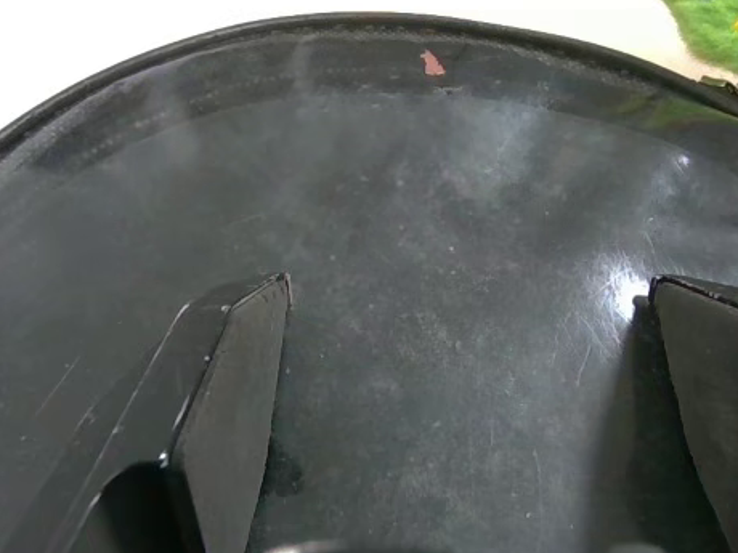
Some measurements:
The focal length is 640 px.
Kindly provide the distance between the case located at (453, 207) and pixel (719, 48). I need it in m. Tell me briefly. The distance is about 0.075m.
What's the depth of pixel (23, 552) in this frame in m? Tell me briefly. 0.057m or so.
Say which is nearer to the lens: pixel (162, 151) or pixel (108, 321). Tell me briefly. Pixel (108, 321) is nearer.
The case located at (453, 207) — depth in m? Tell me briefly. Close to 0.123m.
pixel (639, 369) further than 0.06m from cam yep
